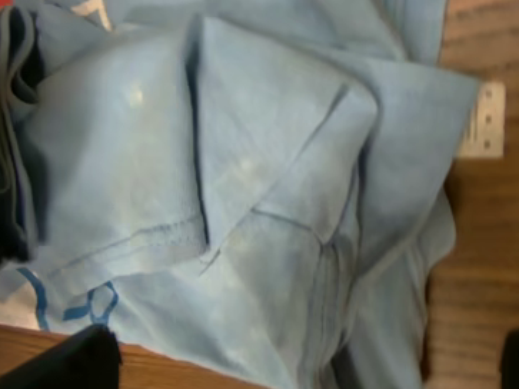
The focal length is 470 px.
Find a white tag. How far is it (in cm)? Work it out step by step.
Location: (482, 140)
Opposite edges: (480, 158), (483, 84)
Size in pixels = sqrt((483 - 480)^2 + (158 - 84)^2) = 74 px
True size: about 2.6 cm
Depth = focal length * true size / size in pixels = 470 * 2.6 / 74 = 16.5 cm
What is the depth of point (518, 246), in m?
0.168
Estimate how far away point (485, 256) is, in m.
0.172
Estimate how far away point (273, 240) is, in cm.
16.7
